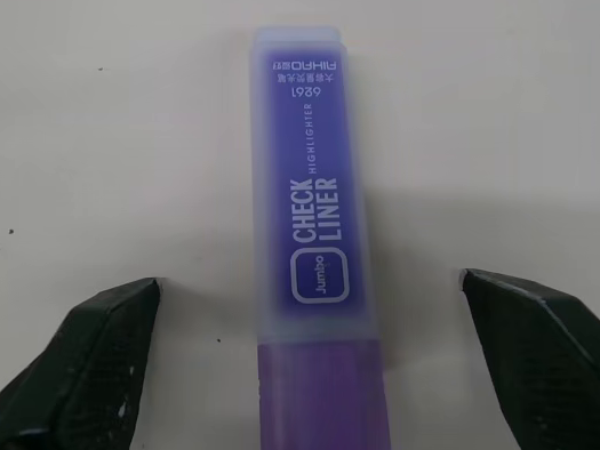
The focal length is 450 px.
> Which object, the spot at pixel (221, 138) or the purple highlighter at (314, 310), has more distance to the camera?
spot at pixel (221, 138)
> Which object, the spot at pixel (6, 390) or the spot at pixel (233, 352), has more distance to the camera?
spot at pixel (233, 352)
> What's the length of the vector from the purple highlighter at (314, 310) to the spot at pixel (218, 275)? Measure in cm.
2.8
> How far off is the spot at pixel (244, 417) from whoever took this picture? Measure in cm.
9.5
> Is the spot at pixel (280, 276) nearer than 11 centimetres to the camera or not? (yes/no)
Yes.
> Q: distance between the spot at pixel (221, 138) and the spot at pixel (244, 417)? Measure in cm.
6.6
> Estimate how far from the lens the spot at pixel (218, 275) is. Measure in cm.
10.3
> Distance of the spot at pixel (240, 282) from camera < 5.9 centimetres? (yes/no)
No.
